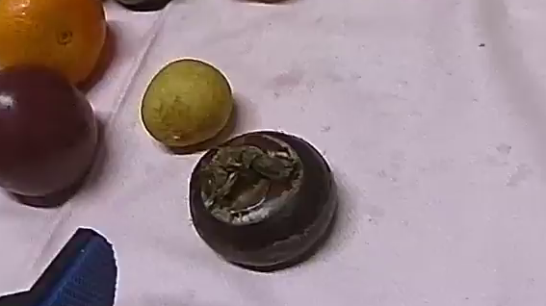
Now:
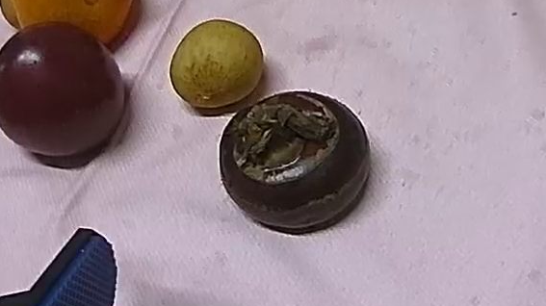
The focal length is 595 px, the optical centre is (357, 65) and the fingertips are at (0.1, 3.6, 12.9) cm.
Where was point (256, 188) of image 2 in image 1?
[223, 228]
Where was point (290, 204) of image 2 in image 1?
[256, 244]
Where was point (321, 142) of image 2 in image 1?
[285, 183]
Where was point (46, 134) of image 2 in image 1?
[23, 174]
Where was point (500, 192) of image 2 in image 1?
[465, 227]
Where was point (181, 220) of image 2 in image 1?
[152, 256]
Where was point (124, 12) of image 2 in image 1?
[97, 52]
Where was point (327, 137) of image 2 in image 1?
[292, 178]
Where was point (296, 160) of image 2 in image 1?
[261, 201]
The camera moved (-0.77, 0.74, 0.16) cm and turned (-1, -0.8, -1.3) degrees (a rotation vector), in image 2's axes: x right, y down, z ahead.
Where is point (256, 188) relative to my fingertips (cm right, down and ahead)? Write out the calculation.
Same point in image 1: (223, 228)
Lens distortion: too large to triangulate
Depth ≈ 14.0 cm
Right of the camera = (x − centre x) × depth / focal length = (256 − 357) × 14.0 / 595 = -2.4 cm
Down from the camera = (y − centre y) × depth / focal length = (188 − 65) × 14.0 / 595 = 2.9 cm
From the fingertips = (right, down, depth) − fingertips = (-2.4, 2.9, 14.0) − (0.1, 3.6, 12.9) = (-2.5, -0.7, 1.1) cm
Between the fingers? maybe
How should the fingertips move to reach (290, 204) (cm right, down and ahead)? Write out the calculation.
Same point in image 1: (256, 244)
Lens distortion: too large to triangulate
Depth ≈ 13.9 cm
Right of the camera = (x − centre x) × depth / focal length = (290 − 357) × 13.9 / 595 = -1.6 cm
Down from the camera = (y − centre y) × depth / focal length = (204 − 65) × 13.9 / 595 = 3.2 cm
From the fingertips = (right, down, depth) − fingertips = (-1.6, 3.2, 13.9) − (0.1, 3.6, 12.9) = (-1.7, -0.4, 1.0) cm
Between the fingers? maybe
